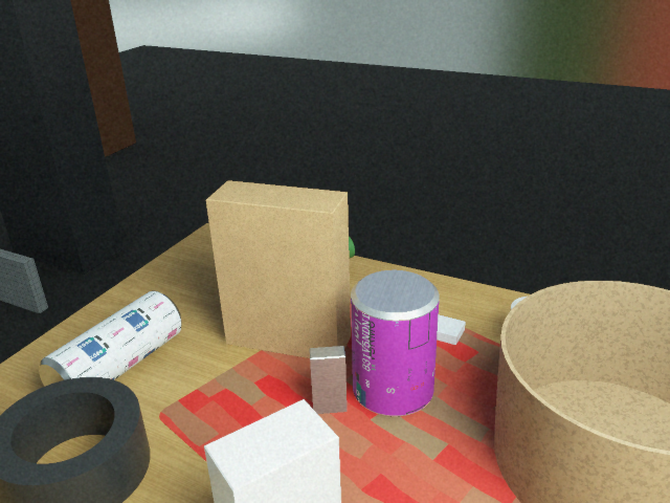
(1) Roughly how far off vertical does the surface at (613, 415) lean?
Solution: 90 degrees
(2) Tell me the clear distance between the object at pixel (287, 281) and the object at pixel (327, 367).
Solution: 52 millimetres
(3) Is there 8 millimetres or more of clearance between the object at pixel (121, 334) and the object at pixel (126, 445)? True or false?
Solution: false
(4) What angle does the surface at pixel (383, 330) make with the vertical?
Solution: 0 degrees
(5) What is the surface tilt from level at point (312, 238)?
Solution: 90 degrees
